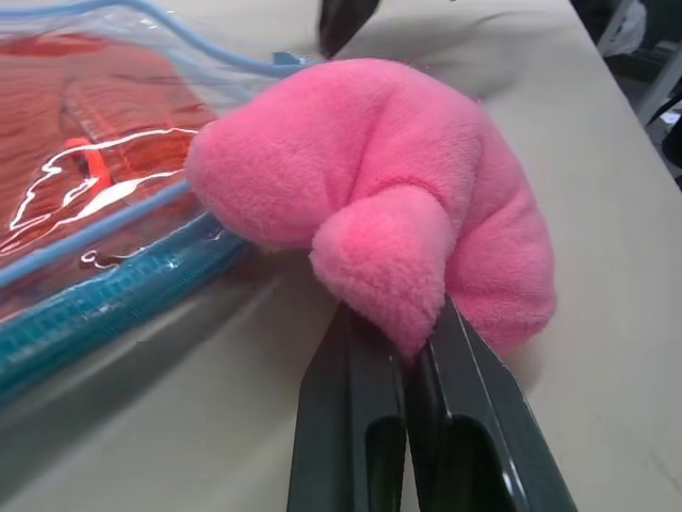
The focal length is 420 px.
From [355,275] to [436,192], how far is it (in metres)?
0.028

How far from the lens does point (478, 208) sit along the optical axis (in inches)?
3.79

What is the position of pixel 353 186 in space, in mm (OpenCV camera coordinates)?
(3, -15, 86)

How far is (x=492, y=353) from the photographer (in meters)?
0.065

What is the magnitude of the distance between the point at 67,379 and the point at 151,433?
0.026 metres

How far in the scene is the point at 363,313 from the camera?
0.065m

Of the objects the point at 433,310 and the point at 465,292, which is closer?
the point at 433,310

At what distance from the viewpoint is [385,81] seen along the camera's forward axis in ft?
0.296

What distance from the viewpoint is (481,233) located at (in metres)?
0.098

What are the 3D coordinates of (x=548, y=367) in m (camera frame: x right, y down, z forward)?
(0.058, 0.031, 0.116)

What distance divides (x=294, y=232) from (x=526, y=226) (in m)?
0.056

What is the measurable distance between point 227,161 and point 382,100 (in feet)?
0.116

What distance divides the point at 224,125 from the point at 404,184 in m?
0.036

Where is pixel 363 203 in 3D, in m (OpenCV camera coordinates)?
(0.004, -0.009, 0.072)

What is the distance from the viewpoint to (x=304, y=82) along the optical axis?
8.7cm

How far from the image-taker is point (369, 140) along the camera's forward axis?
0.088 meters

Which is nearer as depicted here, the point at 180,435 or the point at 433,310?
the point at 433,310

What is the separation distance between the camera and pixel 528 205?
0.102 meters

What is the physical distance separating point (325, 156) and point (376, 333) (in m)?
0.036

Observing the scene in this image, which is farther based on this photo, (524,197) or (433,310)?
(524,197)

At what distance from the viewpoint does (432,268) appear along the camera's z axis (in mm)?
65
